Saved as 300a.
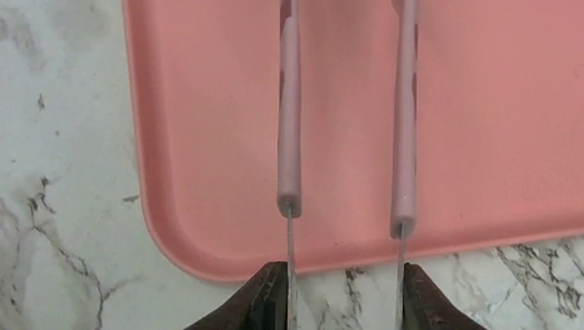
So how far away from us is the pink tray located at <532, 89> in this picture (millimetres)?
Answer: 221 mm
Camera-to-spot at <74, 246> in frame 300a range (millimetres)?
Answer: 230 mm
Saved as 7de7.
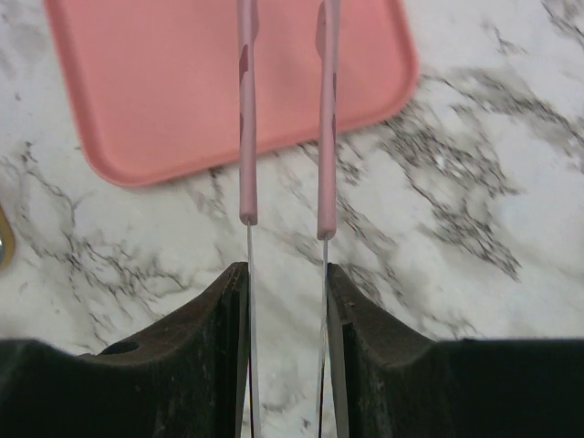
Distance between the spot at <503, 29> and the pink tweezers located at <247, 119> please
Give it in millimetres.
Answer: 207 mm
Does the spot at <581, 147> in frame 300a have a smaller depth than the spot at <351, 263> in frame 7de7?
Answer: Yes
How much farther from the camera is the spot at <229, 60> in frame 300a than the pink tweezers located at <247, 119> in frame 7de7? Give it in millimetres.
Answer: 90 mm
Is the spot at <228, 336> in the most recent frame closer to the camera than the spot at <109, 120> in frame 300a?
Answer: Yes
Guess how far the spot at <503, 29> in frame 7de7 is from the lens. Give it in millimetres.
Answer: 253 mm
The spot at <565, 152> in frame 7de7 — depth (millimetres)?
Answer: 251 mm
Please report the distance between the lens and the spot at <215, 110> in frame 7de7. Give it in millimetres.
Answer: 262 mm
